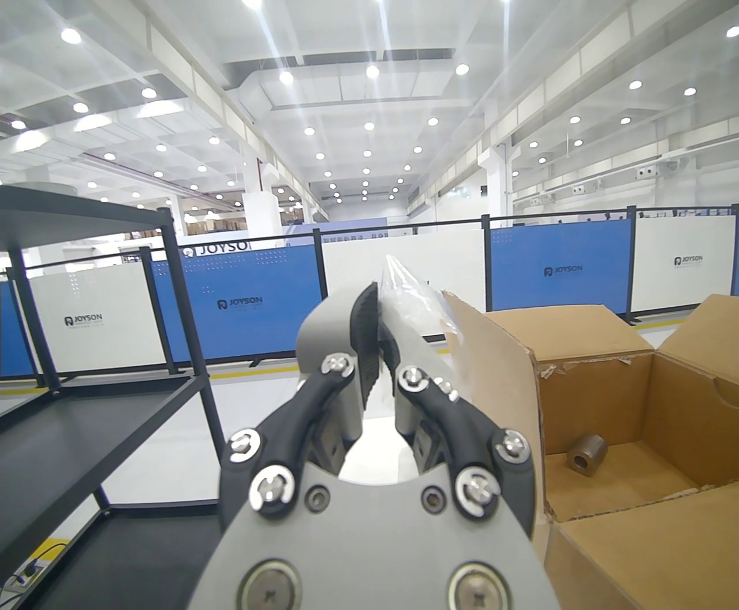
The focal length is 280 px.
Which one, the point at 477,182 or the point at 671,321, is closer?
the point at 671,321

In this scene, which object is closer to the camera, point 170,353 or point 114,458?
point 114,458

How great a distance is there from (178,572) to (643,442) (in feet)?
2.921

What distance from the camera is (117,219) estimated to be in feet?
1.342

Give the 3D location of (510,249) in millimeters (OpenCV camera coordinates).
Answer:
(1184, -496, 2445)

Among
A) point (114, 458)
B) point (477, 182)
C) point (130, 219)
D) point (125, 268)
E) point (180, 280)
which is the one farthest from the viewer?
point (477, 182)

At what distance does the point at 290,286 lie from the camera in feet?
7.802

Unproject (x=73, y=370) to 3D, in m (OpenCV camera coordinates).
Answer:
(-2.811, 0.607, 2.367)

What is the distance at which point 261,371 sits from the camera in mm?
2394

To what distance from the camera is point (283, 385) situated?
2.088 metres

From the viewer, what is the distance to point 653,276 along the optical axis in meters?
2.520

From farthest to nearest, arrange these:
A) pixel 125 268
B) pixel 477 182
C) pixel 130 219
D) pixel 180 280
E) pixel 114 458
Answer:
pixel 477 182 → pixel 125 268 → pixel 180 280 → pixel 130 219 → pixel 114 458

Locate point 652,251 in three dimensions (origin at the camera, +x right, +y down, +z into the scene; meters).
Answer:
(2.632, -0.511, 2.478)

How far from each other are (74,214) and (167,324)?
251.7cm

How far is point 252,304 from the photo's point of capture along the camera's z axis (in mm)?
2386

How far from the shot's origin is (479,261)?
2.449 metres

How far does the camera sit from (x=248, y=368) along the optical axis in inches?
96.97

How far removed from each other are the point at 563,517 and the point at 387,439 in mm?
276

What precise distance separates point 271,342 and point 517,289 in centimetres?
227.1

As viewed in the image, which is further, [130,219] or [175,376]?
[175,376]

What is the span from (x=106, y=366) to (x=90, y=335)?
310mm

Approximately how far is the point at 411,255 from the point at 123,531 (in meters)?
2.242

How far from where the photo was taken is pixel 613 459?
0.383m
